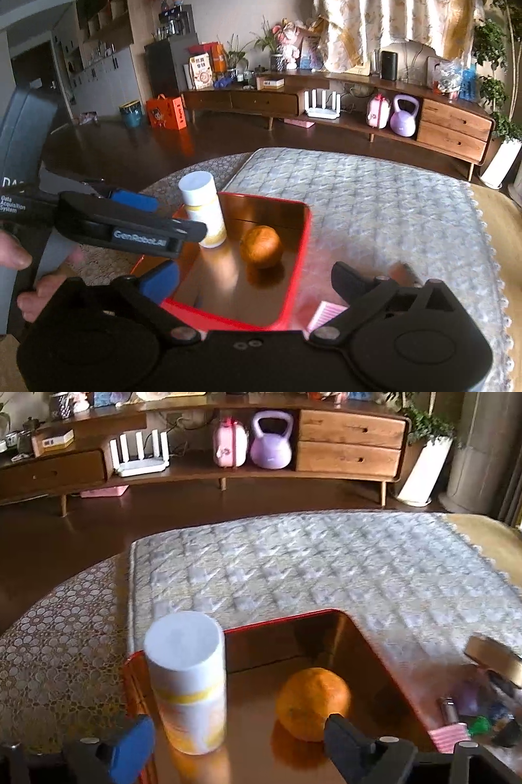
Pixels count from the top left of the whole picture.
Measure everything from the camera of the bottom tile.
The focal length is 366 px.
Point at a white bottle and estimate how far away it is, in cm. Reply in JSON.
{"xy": [188, 679], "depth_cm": 18.7}
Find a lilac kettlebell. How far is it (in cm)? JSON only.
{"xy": [272, 441], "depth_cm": 138.9}
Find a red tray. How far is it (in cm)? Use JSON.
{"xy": [364, 650], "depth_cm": 26.8}
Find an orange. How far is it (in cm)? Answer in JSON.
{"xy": [311, 704], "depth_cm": 23.4}
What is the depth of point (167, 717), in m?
0.221
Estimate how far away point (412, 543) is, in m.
0.482
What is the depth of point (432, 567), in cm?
44.3
